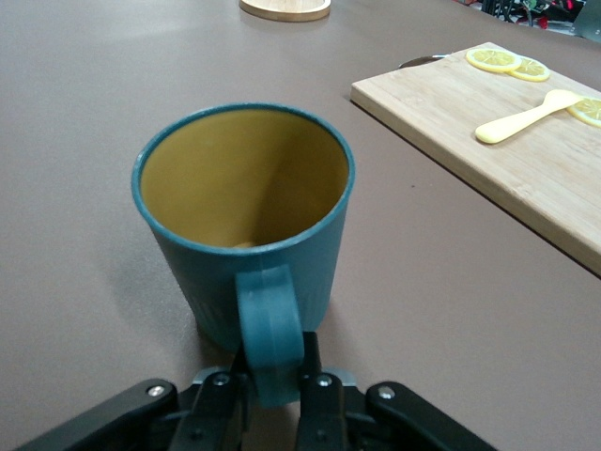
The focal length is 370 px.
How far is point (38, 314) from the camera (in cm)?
19.2
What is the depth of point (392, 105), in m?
0.335
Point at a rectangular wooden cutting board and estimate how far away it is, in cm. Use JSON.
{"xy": [541, 174], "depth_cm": 28.5}
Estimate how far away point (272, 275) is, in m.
0.122
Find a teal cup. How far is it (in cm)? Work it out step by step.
Pixel: (242, 185)
Opposite edges: (207, 109), (319, 323)
Apparent size = √((319 - 207)² + (323 - 109)²) = 242 px
Real size ≈ 11.6 cm
Distance = focal length × real size / apparent size = 370 × 11.6 / 242 = 17.7 cm
